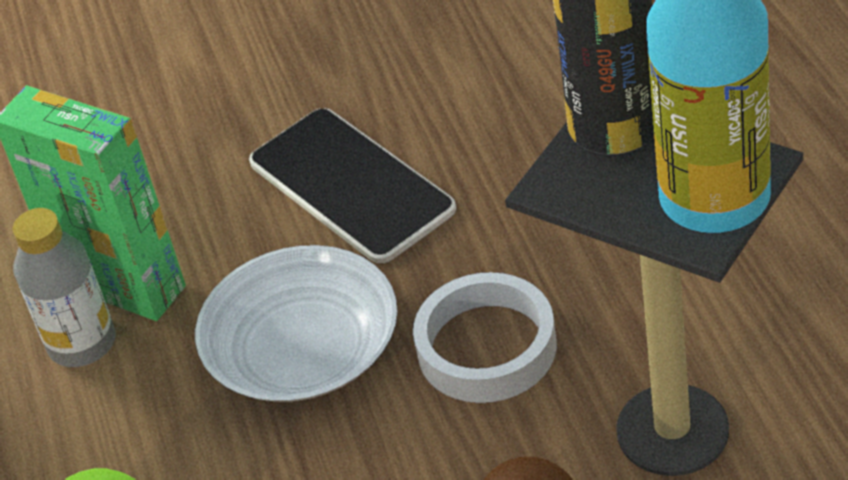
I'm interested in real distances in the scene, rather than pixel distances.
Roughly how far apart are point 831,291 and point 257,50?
51.4 cm

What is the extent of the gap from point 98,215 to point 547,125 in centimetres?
35.1

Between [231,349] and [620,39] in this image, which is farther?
[231,349]

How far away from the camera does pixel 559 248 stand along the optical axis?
140.4cm

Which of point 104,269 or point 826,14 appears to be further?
point 826,14

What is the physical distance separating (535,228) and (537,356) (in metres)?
0.140

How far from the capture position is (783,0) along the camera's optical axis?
1552 mm

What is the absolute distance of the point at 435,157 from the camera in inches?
58.43

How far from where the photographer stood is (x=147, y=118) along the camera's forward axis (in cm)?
155.8

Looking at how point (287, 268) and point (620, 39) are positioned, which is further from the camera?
point (287, 268)

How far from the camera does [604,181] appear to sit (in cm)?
111.4

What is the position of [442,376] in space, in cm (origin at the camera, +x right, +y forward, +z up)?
(1.2, 131.3, -9.0)

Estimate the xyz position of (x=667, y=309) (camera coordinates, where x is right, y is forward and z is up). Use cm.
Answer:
(14.3, 117.7, -4.1)

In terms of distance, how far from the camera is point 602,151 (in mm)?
1122

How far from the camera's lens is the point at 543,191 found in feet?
3.659

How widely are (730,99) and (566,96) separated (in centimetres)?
13.0

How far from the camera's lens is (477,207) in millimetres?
1442
